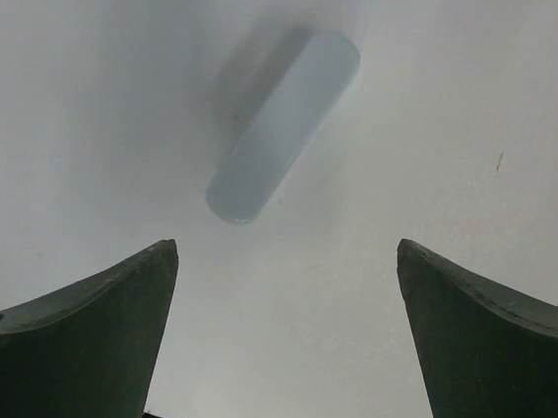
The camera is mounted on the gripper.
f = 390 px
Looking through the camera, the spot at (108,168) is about 9.6 inches away.
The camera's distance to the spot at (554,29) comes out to 7.8 inches.
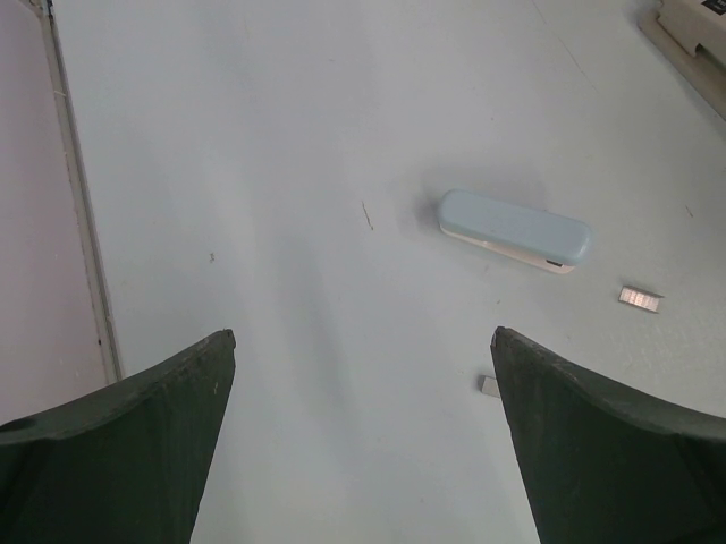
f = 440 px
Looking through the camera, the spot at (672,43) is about 13.3 inches away.
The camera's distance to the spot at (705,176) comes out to 12.9 inches.
